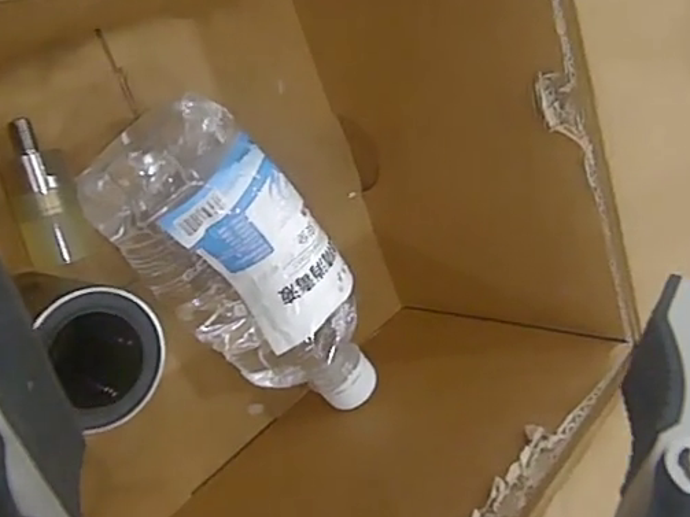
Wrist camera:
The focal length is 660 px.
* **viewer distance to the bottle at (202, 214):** 264 mm
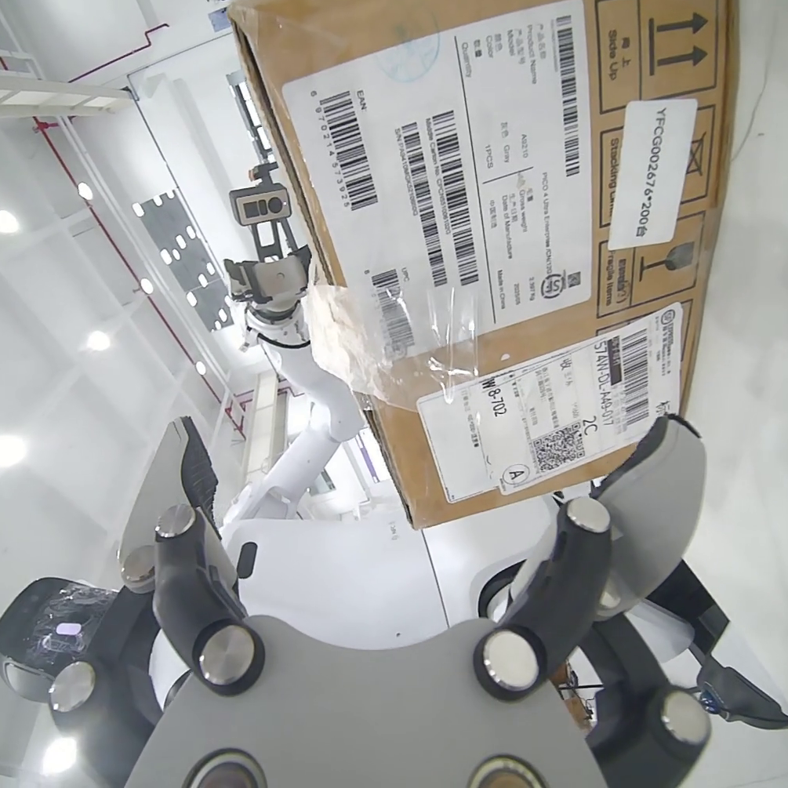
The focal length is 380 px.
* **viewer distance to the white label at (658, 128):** 127 mm
